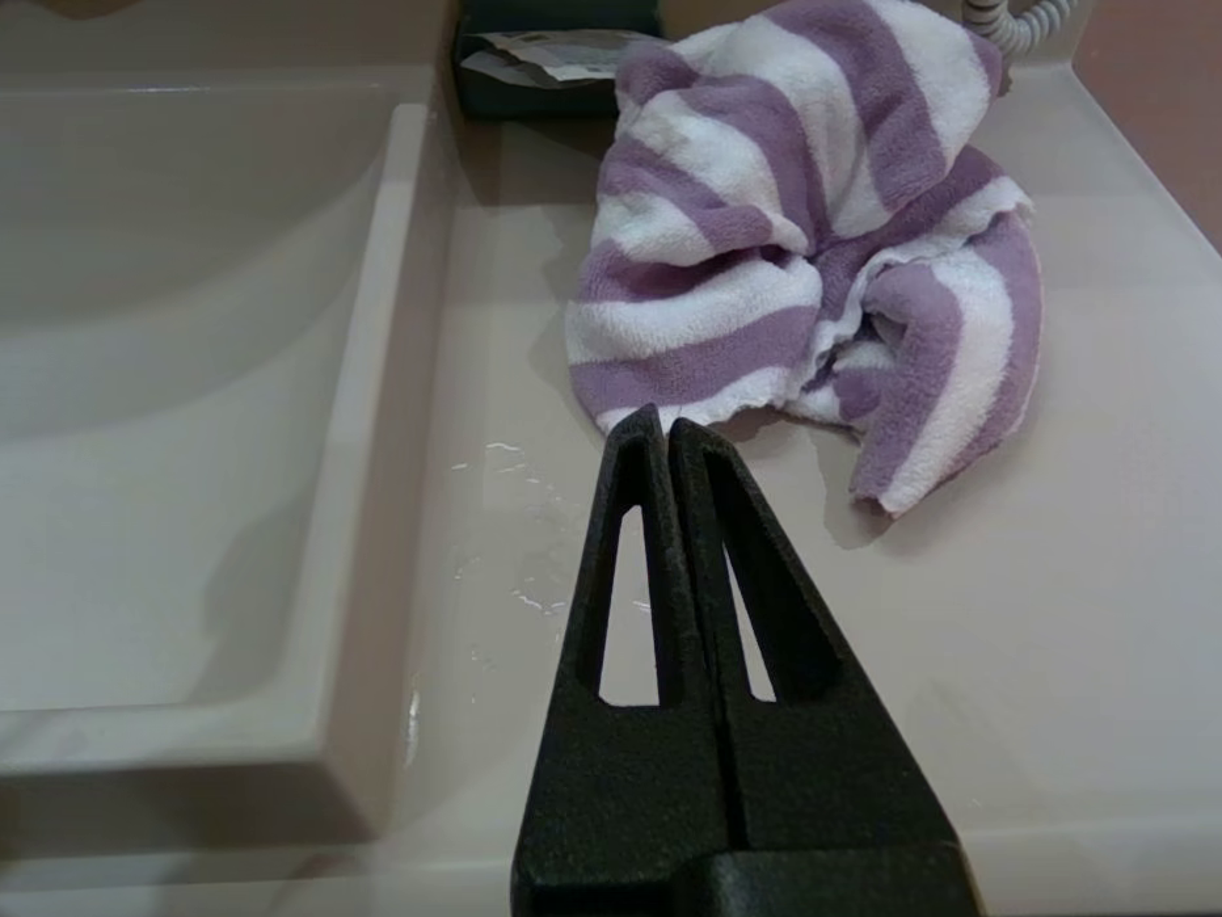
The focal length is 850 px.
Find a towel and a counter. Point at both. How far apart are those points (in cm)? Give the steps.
Towel: pixel (792, 249), depth ≈ 31.6 cm
Counter: pixel (1146, 630), depth ≈ 26.4 cm
Offset in the image plane ≈ 16.7 cm
Depth offset = 31.6 − 26.4 = 5.2 cm
Distance = √(offset in the image plane² + depth offset²) = √(16.7² + 5.2²) = 17.5 cm
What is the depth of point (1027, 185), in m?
0.407
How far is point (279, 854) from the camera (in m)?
0.233
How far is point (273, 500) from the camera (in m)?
0.333
